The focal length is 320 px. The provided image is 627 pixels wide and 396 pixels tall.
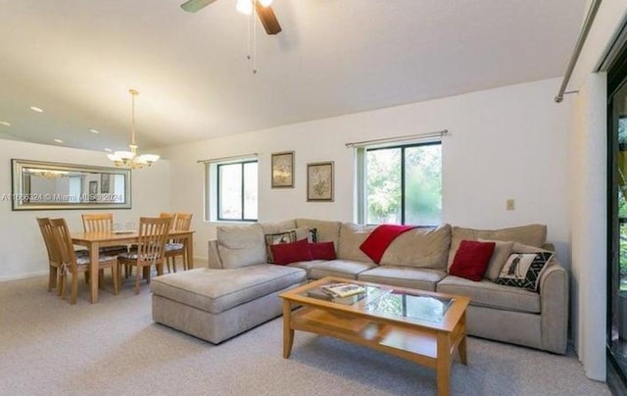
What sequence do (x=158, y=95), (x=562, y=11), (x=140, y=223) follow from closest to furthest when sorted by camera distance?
1. (x=562, y=11)
2. (x=140, y=223)
3. (x=158, y=95)

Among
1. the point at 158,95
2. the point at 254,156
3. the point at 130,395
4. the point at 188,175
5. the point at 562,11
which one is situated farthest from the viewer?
the point at 188,175

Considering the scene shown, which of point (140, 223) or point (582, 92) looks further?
point (140, 223)

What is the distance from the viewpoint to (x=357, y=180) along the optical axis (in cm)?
448

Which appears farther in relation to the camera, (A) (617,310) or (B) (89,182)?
(B) (89,182)

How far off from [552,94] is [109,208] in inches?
268

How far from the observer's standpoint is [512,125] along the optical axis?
3387 mm

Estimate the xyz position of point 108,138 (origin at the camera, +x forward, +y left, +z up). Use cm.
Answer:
(673, 431, 124)

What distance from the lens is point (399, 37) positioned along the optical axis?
293 centimetres

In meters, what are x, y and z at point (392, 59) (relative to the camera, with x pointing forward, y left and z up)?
(3.22, -0.79, 1.39)

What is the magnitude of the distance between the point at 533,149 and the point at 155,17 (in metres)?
3.96

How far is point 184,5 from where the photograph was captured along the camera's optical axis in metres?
2.04

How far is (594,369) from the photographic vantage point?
203cm

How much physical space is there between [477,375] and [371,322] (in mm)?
725

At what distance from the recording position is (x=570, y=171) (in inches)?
106

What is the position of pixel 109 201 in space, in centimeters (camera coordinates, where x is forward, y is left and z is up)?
(591, 377, -6)

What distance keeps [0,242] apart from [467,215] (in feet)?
20.9

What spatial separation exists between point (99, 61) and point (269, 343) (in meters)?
3.82

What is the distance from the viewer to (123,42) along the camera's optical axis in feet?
11.4

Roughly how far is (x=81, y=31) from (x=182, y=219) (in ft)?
8.85

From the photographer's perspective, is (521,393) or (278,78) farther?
(278,78)

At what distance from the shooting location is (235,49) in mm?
3389

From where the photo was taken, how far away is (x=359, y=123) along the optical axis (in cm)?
441
